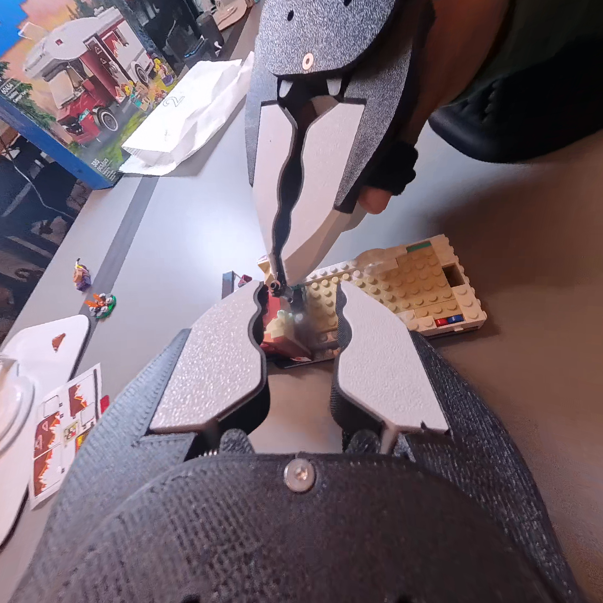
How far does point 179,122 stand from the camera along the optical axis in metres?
0.390

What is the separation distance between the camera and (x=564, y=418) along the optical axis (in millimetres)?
127

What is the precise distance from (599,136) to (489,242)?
0.368ft

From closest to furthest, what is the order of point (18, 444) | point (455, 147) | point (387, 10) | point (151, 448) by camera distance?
point (151, 448) < point (387, 10) < point (455, 147) < point (18, 444)

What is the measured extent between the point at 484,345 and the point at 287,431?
136 millimetres

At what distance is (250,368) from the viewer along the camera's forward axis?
0.078 m

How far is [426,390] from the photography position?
2.81 inches

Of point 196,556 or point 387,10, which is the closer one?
point 196,556

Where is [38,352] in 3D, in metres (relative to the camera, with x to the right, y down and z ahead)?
(-0.325, 0.063, 0.315)

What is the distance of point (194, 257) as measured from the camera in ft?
0.956

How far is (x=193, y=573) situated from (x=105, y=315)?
34.1 centimetres

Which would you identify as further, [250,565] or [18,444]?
[18,444]

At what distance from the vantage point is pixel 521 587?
38 mm

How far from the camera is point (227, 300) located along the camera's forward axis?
0.109 meters

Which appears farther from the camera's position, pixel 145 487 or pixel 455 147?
pixel 455 147

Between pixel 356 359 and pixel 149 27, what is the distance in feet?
12.852

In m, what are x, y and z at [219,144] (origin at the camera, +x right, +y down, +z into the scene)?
(-0.125, -0.238, 0.385)

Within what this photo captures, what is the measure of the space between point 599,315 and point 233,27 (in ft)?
3.541

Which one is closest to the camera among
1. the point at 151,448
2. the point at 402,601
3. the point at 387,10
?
the point at 402,601

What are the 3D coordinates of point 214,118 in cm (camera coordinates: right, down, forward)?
(-13.4, -28.4, 39.4)

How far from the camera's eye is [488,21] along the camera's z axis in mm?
120

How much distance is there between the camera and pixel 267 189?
5.56 inches

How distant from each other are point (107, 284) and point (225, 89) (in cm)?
34.8
